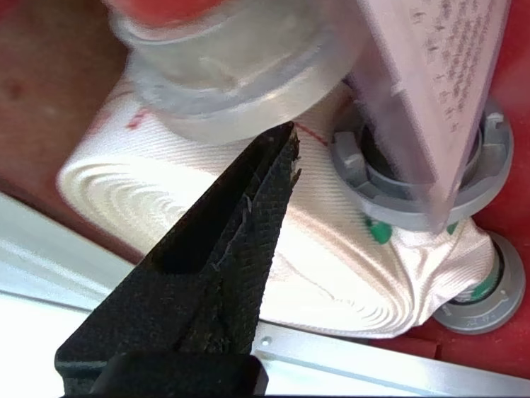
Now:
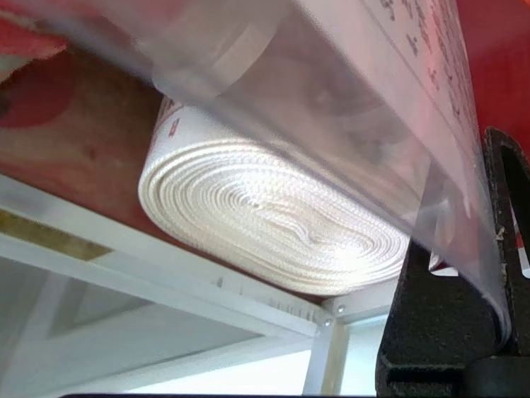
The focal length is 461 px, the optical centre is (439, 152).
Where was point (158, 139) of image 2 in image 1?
[112, 122]
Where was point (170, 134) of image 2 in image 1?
[129, 126]
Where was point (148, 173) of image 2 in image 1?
[81, 165]
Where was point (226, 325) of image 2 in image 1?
hidden
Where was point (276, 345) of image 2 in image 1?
hidden
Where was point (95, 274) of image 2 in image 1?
out of view
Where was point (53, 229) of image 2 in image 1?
out of view
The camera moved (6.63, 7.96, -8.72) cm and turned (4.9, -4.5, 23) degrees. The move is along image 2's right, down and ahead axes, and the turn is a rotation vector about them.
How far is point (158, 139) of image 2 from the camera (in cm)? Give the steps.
Same point in image 1: (112, 122)
Lens distortion: small
With the camera's turn undone = (112, 122) rotated by (-4.9, 4.5, -23) degrees = (181, 279)
Disparity in y = 279 - 139 = 140 px
Pixels from centre = 279 - 152 = 127 px
Depth = (focal length · move down - pixels from centre · move ahead) / disparity = (461 · 7.96 - 127 · (-8.72)) / 140 = (3669.56 - (-1107.44)) / 140 = 4777 / 140 = 34.1 cm
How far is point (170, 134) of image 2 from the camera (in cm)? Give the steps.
Same point in image 1: (129, 126)
Lens distortion: small
With the camera's turn undone = (129, 126) rotated by (-4.9, 4.5, -23) degrees = (197, 276)
Disparity in y = 276 - 134 = 142 px
Pixels from centre = 276 - 152 = 124 px
Depth = (focal length · move down - pixels from centre · move ahead) / disparity = (461 · 7.96 - 124 · (-8.72)) / 142 = (3669.56 - (-1081.28)) / 142 = 4750.84 / 142 = 33.5 cm
